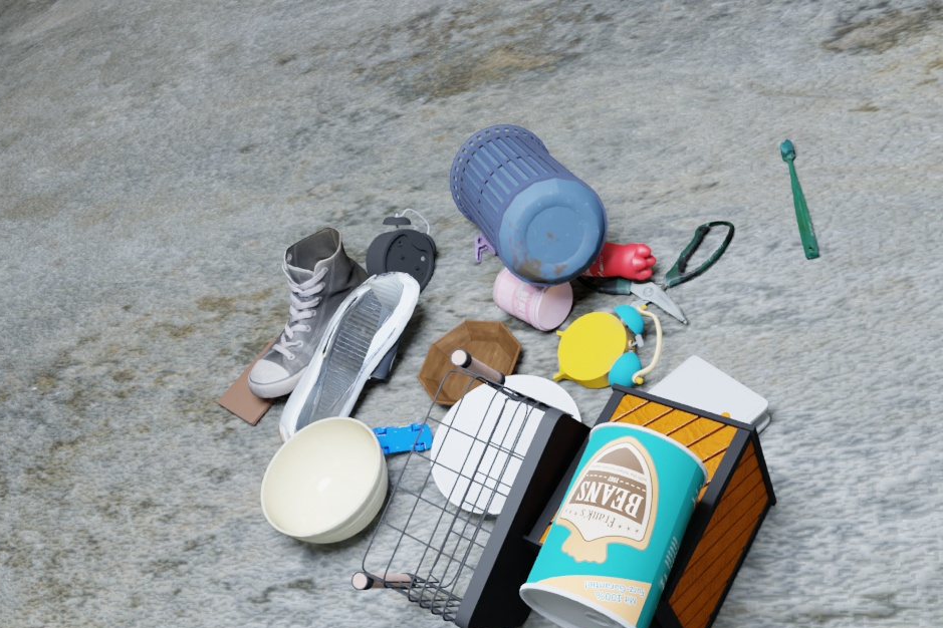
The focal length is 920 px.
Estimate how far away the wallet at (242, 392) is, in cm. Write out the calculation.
Edges: (274, 339), (218, 403)
True size ≈ 11.6 cm
Apparent size = √((274 - 218)² + (403 - 339)²) = 85 px
Distance from the camera = focal length × true size / apparent size = 920 × 11.6 / 85 = 125.6 cm
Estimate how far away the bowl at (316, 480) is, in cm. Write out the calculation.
Edges: (261, 484), (388, 483)
True size ≈ 14.5 cm
Apparent size = √((388 - 261)² + (484 - 483)²) = 127 px
Distance from the camera = focal length × true size / apparent size = 920 × 14.5 / 127 = 105.0 cm
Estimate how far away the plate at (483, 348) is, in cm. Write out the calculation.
Edges: (419, 382), (512, 334)
True size ≈ 12.6 cm
Apparent size = √((512 - 419)² + (382 - 334)²) = 105 px
Distance from the camera = focal length × true size / apparent size = 920 × 12.6 / 105 = 110.4 cm
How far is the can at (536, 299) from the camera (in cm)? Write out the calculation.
Edges: (493, 291), (570, 310)
True size ≈ 9.6 cm
Apparent size = √((570 - 493)² + (310 - 291)²) = 79 px
Distance from the camera = focal length × true size / apparent size = 920 × 9.6 / 79 = 111.8 cm
